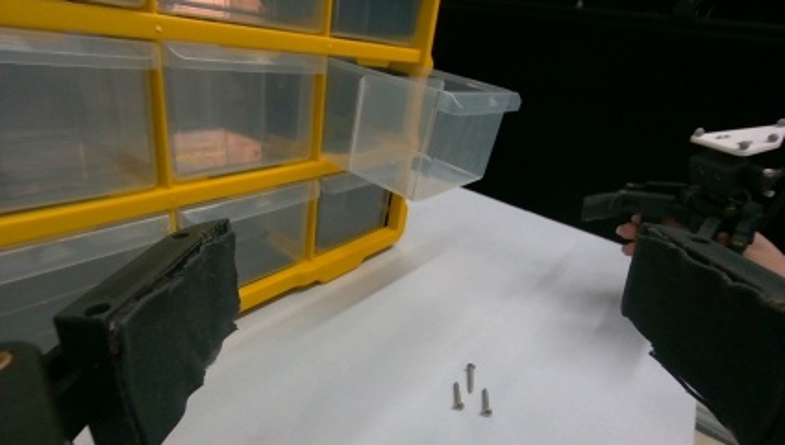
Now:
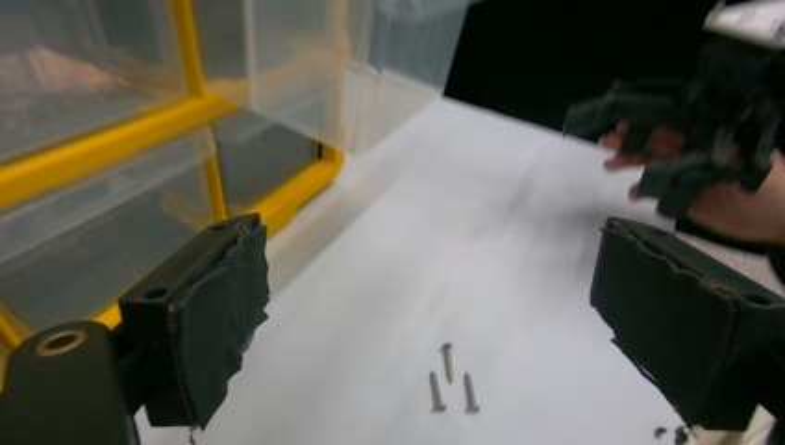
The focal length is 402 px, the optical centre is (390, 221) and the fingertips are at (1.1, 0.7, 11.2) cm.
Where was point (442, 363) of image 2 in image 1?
[465, 377]
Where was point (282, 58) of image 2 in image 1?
[372, 146]
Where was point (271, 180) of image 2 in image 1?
[348, 235]
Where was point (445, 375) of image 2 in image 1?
[466, 386]
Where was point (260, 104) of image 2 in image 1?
[354, 167]
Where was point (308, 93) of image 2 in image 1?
[386, 167]
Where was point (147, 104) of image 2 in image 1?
[281, 161]
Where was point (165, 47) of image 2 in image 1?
[301, 132]
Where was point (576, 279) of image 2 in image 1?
[595, 338]
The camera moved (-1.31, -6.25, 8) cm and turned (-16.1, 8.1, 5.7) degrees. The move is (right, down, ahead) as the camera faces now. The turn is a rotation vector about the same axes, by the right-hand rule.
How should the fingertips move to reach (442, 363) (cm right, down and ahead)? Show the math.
Match in image 1: (465, 377)
Lens distortion: small
With the camera's turn undone = (465, 377) rotated by (16.1, -8.1, -5.7) degrees = (413, 251)
Disparity in y = 251 − 363 = -112 px
Pixels from centre = 251 − 221 = 30 px
Depth = (focal length × move down − pixels from centre × move ahead) ÷ disparity = (402 × (-6.25) − 30 × 8) ÷ (-112) = (-2512.5 − 240) ÷ (-112) = -2752.5 ÷ (-112) = 24.6 cm
Right of the camera = (x − centre x) × depth ÷ focal length = (442 − 390) × 24.6 ÷ 402 = 3.2 cm
Down from the camera = (y − centre y) × depth ÷ focal length = (363 − 221) × 24.6 ÷ 402 = 8.7 cm
Offset = (right, down, depth) − fingertips = (3.2, 8.7, 24.6) − (1.1, 0.7, 11.2) = (2.1, 8.0, 13.4) cm
Would closing now pinch that exact spot? no
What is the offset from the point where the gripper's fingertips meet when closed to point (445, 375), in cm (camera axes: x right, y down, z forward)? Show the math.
Match in image 1: (466, 386)
Lens distortion: small
With the camera's turn undone = (466, 386) rotated by (16.1, -8.1, -5.7) degrees = (414, 258)
Disparity in y = 258 − 375 = -117 px
Pixels from centre = 258 − 221 = 37 px
Depth = (focal length × move down − pixels from centre × move ahead) ÷ disparity = (402 × (-6.25) − 37 × 8) ÷ (-117) = (-2512.5 − 296) ÷ (-117) = -2808.5 ÷ (-117) = 24.0 cm
Right of the camera = (x − centre x) × depth ÷ focal length = (445 − 390) × 24.0 ÷ 402 = 3.3 cm
Down from the camera = (y − centre y) × depth ÷ focal length = (375 − 221) × 24.0 ÷ 402 = 9.2 cm
Offset = (right, down, depth) − fingertips = (3.3, 9.2, 24.0) − (1.1, 0.7, 11.2) = (2.2, 8.5, 12.8) cm
Would closing now pinch that exact spot? no
